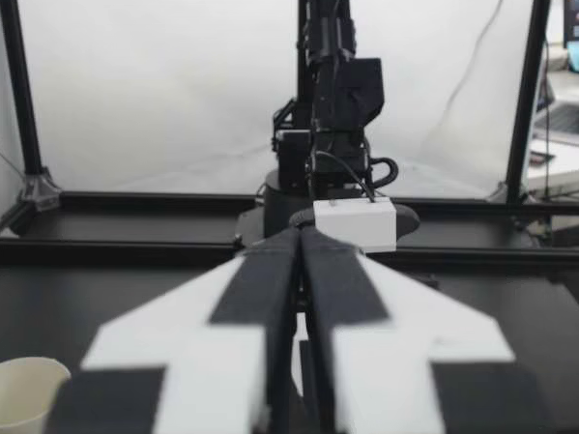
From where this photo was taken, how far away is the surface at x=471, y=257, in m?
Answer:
0.774
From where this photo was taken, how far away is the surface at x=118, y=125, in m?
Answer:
0.943
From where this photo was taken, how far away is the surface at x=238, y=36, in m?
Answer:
0.895
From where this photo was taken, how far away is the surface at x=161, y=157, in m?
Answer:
0.975
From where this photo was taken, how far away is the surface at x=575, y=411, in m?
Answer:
0.533
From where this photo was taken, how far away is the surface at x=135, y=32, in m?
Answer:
0.884
